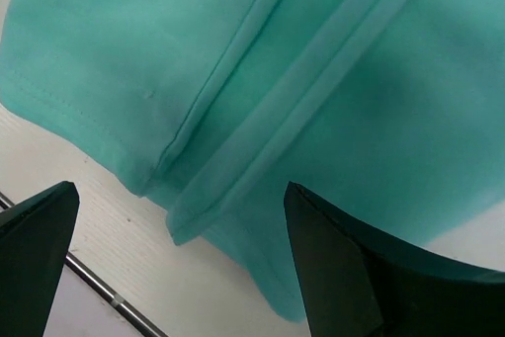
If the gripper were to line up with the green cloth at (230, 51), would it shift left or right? right
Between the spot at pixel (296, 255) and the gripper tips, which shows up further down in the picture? the spot at pixel (296, 255)
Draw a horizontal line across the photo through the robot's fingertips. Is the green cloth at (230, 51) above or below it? above
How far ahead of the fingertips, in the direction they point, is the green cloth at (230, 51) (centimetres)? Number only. 5.1
